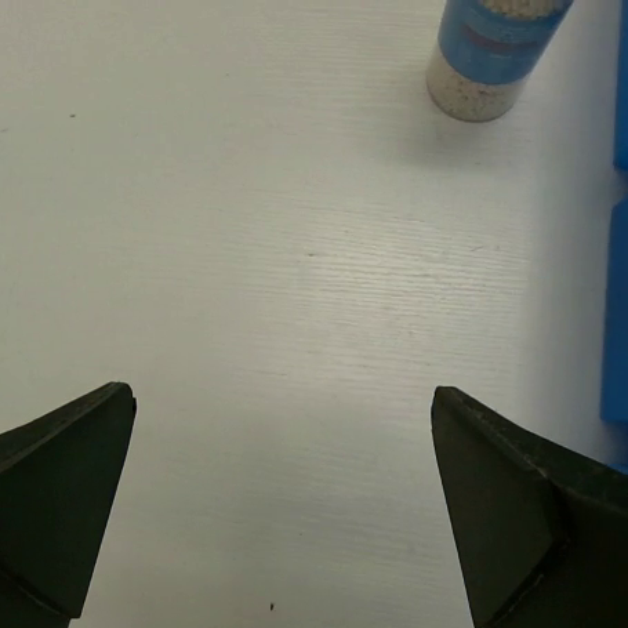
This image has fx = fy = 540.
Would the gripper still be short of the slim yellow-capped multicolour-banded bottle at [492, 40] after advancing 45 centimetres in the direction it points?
No

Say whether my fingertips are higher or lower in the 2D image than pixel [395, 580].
Higher

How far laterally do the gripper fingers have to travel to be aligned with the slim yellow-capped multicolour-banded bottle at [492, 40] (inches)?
Right: 3.9 inches

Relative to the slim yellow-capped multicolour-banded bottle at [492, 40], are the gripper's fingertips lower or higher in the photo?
Lower

